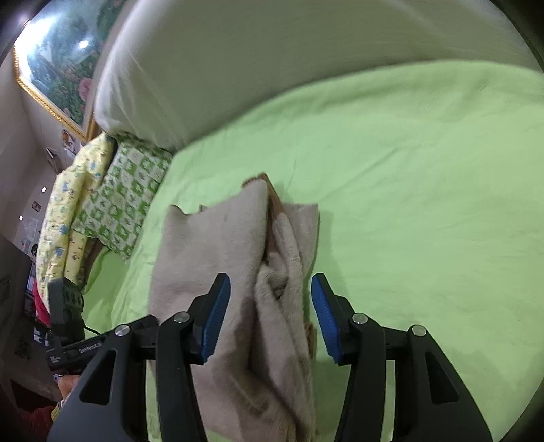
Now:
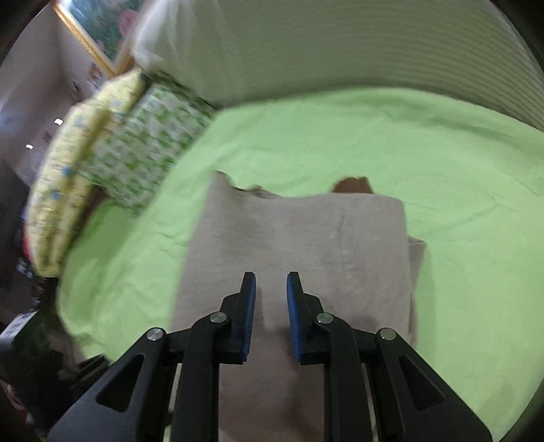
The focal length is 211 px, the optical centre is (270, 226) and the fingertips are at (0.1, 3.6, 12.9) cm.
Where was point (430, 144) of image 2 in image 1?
[323, 125]
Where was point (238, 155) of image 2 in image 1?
[189, 187]
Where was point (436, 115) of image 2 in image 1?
[324, 100]
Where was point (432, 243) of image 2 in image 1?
[331, 204]
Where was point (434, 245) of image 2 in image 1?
[333, 204]
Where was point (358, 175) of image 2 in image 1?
[258, 173]
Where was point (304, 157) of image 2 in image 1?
[231, 174]
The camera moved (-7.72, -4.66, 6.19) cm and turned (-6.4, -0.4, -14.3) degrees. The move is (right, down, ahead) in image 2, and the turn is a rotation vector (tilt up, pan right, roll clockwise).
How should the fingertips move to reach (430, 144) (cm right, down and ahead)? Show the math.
Same point in image 1: (323, 125)
Lens distortion: too large to triangulate
Depth ~ 17.7 cm
Right of the camera ~ 18.5 cm
Down from the camera ~ -9.5 cm
From the fingertips = (right, down, depth) - fingertips = (18.5, -9.5, 17.7) - (0.1, 3.6, 12.9) = (18.4, -13.1, 4.8) cm
Between the fingers? no
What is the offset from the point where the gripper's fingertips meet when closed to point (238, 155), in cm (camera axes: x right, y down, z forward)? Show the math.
Same point in image 1: (189, 187)
Lens distortion: too large to triangulate
Depth ~ 32.3 cm
Right of the camera ~ -5.1 cm
Down from the camera ~ -11.5 cm
From the fingertips = (right, down, depth) - fingertips = (-5.1, -11.5, 32.3) - (0.1, 3.6, 12.9) = (-5.2, -15.1, 19.4) cm
Between the fingers? no
